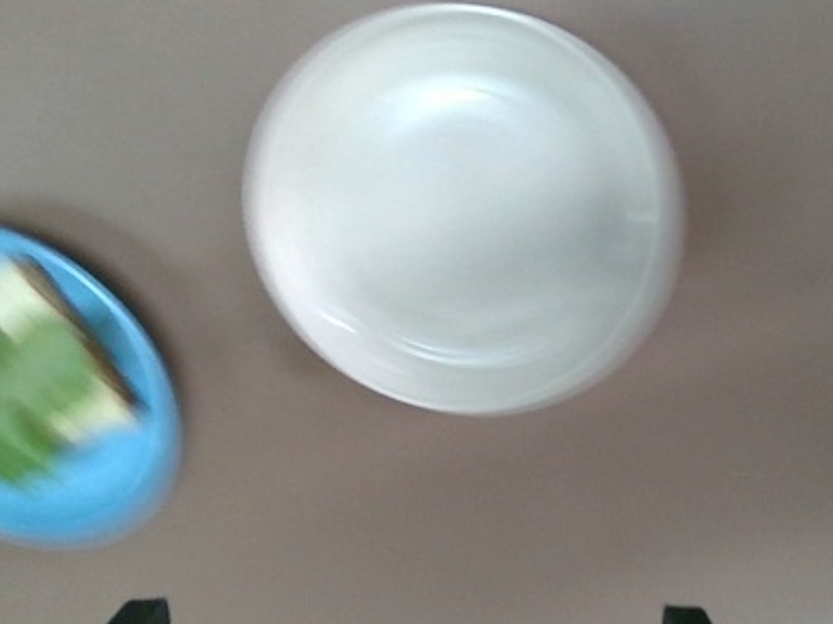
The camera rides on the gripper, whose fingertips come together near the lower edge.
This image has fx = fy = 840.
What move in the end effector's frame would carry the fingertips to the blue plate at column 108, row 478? 20.5 centimetres left / 7.2 centimetres down / 32.3 centimetres forward.
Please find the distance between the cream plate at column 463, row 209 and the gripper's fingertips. 27.3 centimetres.
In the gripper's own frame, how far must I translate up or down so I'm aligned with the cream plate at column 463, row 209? 8.5 centimetres up.
